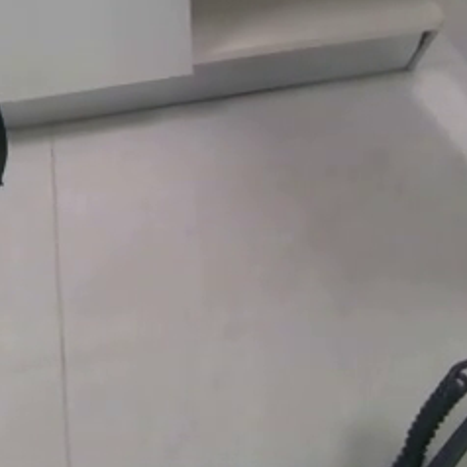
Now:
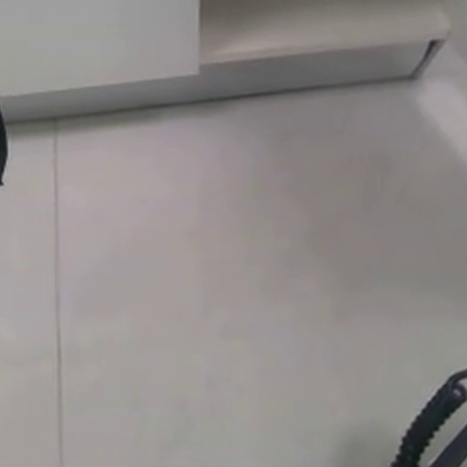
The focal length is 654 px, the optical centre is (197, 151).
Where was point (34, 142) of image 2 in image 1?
[31, 147]
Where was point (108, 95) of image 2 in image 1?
[103, 98]
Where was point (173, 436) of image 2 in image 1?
[178, 436]
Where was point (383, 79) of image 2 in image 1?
[377, 73]
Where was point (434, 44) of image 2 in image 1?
[427, 35]
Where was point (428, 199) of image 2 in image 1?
[426, 191]
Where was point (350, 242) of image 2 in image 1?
[349, 236]
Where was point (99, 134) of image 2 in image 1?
[95, 138]
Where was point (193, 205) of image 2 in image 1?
[191, 205]
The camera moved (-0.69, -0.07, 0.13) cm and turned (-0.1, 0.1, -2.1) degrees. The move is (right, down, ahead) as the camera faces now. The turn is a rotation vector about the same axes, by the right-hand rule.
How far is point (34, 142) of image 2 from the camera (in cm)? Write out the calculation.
Same point in image 1: (31, 147)
Lens distortion: small
Without the rotation = (31, 147) rotated by (0.1, -0.1, 2.1) degrees = (30, 140)
Shift in x = 30 - 34 = -4 px, too small to triangulate
Depth by eye ≈ 96.9 cm
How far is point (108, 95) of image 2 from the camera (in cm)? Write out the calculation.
Same point in image 1: (103, 98)
Lens distortion: small
Without the rotation = (103, 98) rotated by (0.1, -0.1, 2.1) degrees = (104, 93)
Shift in x = 104 - 108 = -4 px, too small to triangulate
Depth by eye ≈ 97.3 cm
